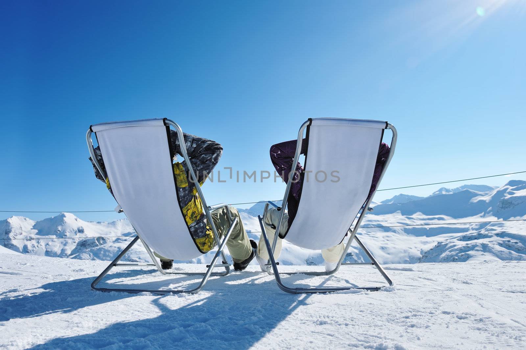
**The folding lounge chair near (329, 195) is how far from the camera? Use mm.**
The folding lounge chair near (329, 195) lies at roughly 1966 mm from the camera.

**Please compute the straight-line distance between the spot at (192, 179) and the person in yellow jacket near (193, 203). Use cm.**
The vector from the spot at (192, 179) to the person in yellow jacket near (193, 203) has a length of 20.5 cm.

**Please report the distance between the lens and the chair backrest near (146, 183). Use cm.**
From where the picture was taken, the chair backrest near (146, 183) is about 187.2 cm away.

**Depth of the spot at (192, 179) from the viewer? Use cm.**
The distance from the camera to the spot at (192, 179) is 186.4 cm.

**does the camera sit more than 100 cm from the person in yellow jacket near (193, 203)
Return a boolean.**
True

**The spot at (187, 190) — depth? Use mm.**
The spot at (187, 190) lies at roughly 1932 mm from the camera.

